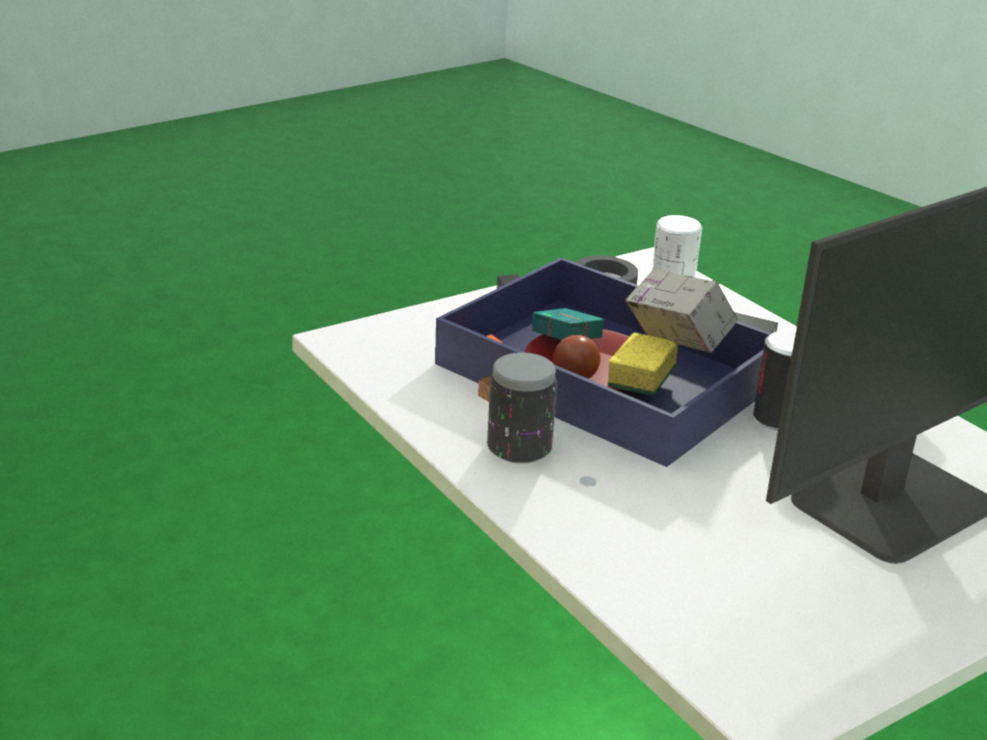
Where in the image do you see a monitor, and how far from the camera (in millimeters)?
(887, 378), 1444 millimeters

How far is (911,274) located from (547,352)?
24.63 inches

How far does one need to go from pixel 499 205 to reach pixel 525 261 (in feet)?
1.611

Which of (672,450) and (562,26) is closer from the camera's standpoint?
(672,450)

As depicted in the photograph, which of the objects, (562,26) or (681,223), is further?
(562,26)

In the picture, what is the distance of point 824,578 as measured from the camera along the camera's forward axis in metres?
1.454

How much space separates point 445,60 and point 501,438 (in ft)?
15.542

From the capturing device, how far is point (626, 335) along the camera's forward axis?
1911 mm

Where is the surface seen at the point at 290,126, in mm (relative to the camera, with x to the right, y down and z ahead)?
(-837, -1004, 5256)

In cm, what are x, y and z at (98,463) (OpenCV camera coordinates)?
(-93.8, 22.3, 302.6)

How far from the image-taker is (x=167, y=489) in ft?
9.662

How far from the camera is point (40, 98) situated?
4864 millimetres

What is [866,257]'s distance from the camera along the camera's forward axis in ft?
4.312

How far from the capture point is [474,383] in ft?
5.952

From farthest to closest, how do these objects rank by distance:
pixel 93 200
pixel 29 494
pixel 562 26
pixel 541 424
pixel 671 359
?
pixel 562 26 > pixel 93 200 > pixel 29 494 > pixel 671 359 > pixel 541 424

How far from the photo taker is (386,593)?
8.707ft

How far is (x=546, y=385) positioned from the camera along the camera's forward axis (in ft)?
5.222

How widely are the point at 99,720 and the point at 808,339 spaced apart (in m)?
1.582

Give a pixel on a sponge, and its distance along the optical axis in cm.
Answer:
[642,364], 174.2 cm
